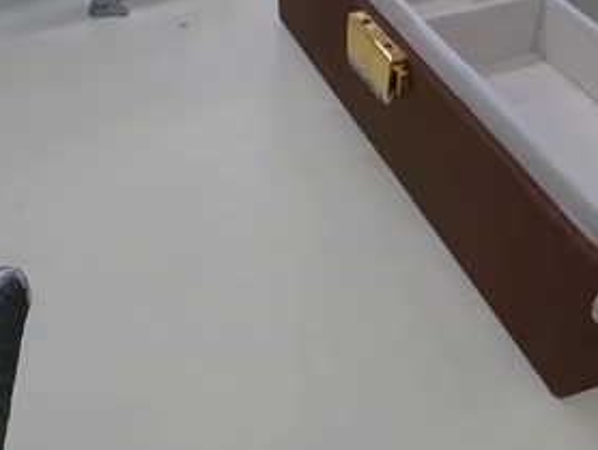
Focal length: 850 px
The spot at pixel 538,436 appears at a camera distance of 0.214 metres.
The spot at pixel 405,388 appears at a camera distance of 0.226 metres.
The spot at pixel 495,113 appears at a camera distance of 0.220 metres.
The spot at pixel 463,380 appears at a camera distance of 0.227 metres.
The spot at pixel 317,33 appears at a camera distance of 0.331 metres.
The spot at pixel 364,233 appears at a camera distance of 0.271 metres.
